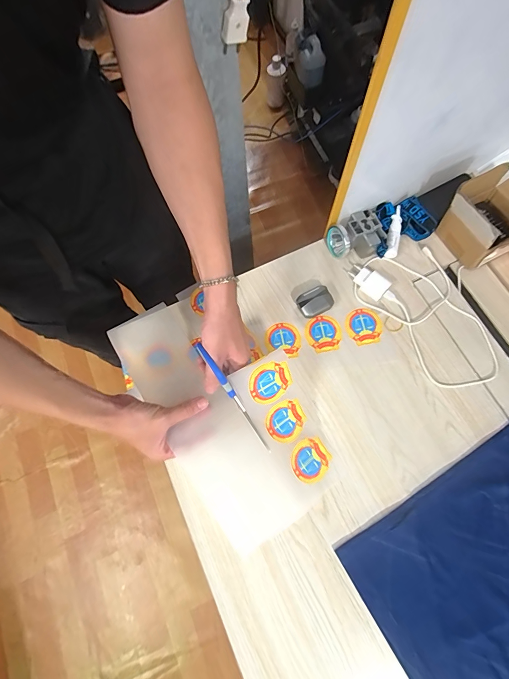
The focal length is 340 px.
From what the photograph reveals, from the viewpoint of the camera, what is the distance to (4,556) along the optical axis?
121.0 cm

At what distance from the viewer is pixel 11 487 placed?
127.1cm

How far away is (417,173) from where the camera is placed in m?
0.618

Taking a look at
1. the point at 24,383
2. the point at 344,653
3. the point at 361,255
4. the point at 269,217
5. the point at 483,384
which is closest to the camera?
the point at 24,383

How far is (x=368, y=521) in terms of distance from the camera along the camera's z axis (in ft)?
1.686

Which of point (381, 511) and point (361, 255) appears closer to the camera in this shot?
point (381, 511)

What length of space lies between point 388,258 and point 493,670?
620 mm

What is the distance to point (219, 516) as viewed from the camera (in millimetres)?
521

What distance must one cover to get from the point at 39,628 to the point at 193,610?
1.700ft

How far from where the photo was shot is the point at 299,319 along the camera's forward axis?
0.613m

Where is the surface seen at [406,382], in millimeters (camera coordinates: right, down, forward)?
(255, 72, 575)

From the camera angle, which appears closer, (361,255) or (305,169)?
(361,255)

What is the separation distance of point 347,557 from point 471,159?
0.732 meters

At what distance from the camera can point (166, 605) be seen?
45.04 inches

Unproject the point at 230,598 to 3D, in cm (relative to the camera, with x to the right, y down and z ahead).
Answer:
(-3.4, 36.9, 49.0)

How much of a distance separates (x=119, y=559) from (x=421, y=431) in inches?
44.79

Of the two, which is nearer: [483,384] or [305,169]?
[483,384]

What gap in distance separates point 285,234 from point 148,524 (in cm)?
128.4

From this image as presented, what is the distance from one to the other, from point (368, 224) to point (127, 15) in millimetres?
451

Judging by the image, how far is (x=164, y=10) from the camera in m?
0.294

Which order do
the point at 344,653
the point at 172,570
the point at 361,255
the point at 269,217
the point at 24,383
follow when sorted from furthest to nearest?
1. the point at 269,217
2. the point at 172,570
3. the point at 361,255
4. the point at 344,653
5. the point at 24,383

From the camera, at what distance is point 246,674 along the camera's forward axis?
0.464 metres

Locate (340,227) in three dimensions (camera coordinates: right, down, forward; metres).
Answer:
(0.152, -0.197, 0.605)
